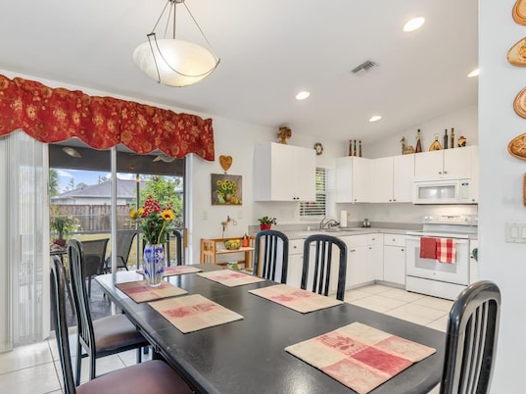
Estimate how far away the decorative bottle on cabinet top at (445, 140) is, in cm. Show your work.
Endpoints: (445, 129), (445, 149)
Real span ≈ 30.4 cm
Span in the image = 149 - 129 = 20 px
Focal length ≈ 310 px
Depth = focal length · real span / span in the image = 310 · 30.4 / 20 = 471.2 cm
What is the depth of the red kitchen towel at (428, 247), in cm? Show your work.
Endpoints: (428, 236), (428, 258)
Real span ≈ 31.0 cm
Span in the image = 258 - 236 = 22 px
Depth = focal length · real span / span in the image = 310 · 31.0 / 22 = 436.8 cm
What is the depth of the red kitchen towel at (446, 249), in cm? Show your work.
Endpoints: (446, 238), (446, 263)
Real span ≈ 34.7 cm
Span in the image = 263 - 238 = 25 px
Depth = focal length · real span / span in the image = 310 · 34.7 / 25 = 430.3 cm
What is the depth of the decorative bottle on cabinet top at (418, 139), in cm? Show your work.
Endpoints: (418, 128), (418, 152)
Real span ≈ 39.3 cm
Span in the image = 152 - 128 = 24 px
Depth = focal length · real span / span in the image = 310 · 39.3 / 24 = 507.6 cm
